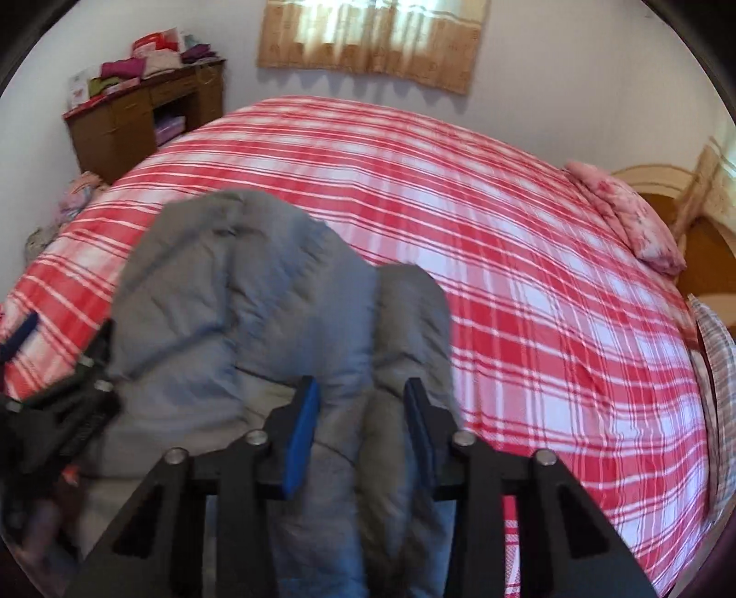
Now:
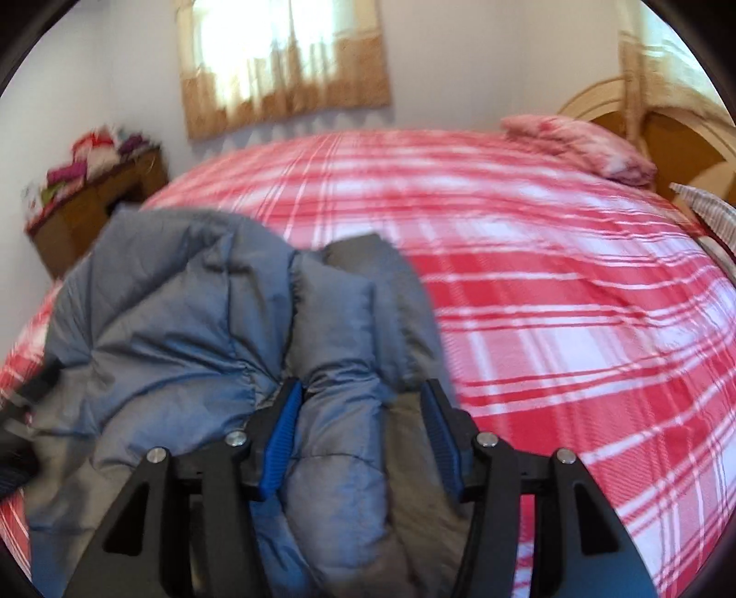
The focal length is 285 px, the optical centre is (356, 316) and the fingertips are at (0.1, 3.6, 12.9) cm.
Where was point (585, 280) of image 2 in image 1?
[580, 364]
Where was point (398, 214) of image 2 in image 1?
[466, 251]
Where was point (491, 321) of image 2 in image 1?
[510, 378]
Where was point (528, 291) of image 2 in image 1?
[540, 361]
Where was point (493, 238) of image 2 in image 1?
[532, 306]
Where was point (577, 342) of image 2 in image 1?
[556, 411]
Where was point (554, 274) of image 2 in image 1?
[562, 353]
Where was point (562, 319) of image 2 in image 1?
[553, 389]
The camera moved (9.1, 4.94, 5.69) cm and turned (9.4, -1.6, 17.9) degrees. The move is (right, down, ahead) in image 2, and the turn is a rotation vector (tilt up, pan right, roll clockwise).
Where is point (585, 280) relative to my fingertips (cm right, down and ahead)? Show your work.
Same point in image 1: (580, 364)
Lens distortion: large, but it has little effect on this depth
With the camera's turn undone = (580, 364) rotated by (-9.4, 1.6, -17.9) degrees = (610, 337)
Disparity in y = 337 − 280 = 57 px
Pixels from centre = 337 − 316 = 21 px
Depth = (focal length × move down − pixels from centre × move ahead) ÷ disparity = (285 × 4.94 − 21 × 5.69) ÷ 57 = (1407.9 − 119.49) ÷ 57 = 1288.41 ÷ 57 = 22.6 cm
Right of the camera ≈ 24.2 cm
Down from the camera ≈ -3.8 cm
Offset = (right, down, depth) − fingertips = (24.2, -3.8, 22.6) − (0.1, 3.6, 12.9) = (24.1, -7.4, 9.7) cm
Would closing now pinch that exact spot? no
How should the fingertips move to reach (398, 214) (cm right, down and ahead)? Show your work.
Same point in image 1: (466, 251)
Lens distortion: too large to triangulate
Depth ≈ 33.1 cm
Right of the camera ≈ 5.2 cm
Down from the camera ≈ -12.5 cm
Offset = (right, down, depth) − fingertips = (5.2, -12.5, 33.1) − (0.1, 3.6, 12.9) = (5.1, -16.1, 20.2) cm
Would closing now pinch that exact spot? no
